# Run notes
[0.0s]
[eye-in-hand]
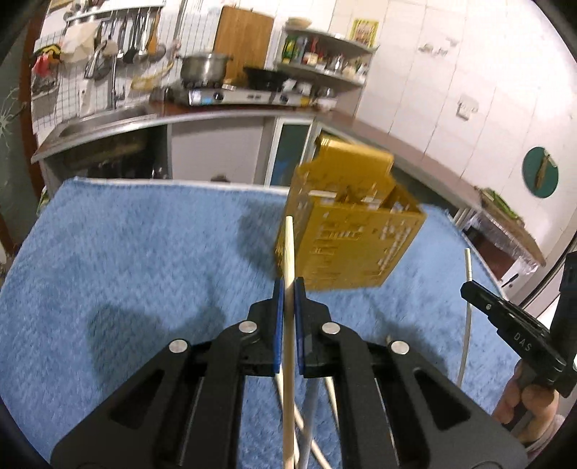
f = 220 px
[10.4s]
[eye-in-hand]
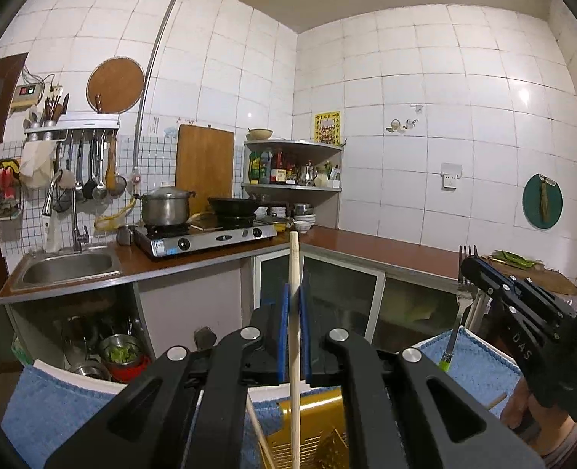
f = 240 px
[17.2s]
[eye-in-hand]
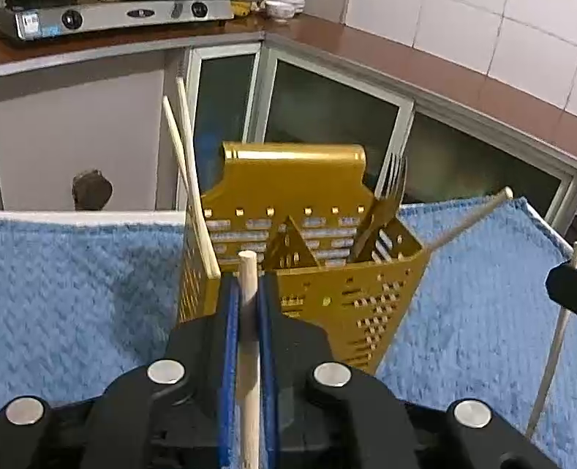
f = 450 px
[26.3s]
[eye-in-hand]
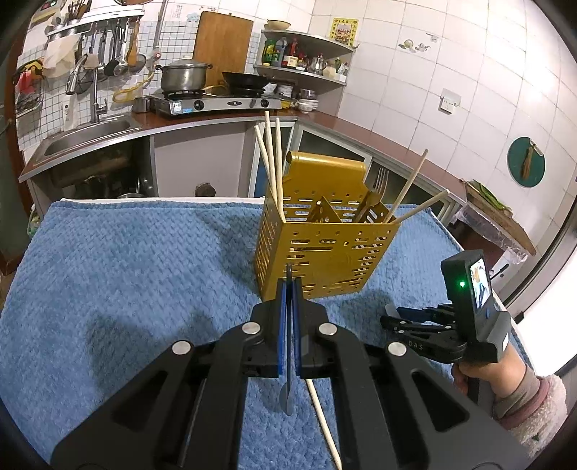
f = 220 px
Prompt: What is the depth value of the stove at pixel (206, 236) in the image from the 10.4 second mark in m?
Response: 1.009 m

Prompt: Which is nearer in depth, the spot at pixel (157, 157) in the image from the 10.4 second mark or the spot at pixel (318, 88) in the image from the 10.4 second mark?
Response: the spot at pixel (157, 157) in the image from the 10.4 second mark

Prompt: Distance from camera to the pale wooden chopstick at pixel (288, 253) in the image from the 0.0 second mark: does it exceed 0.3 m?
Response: no

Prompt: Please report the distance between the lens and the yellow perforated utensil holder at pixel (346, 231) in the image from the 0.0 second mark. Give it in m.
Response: 0.212 m

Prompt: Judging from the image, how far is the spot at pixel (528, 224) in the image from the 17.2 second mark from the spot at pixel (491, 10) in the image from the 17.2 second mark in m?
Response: 1.164 m

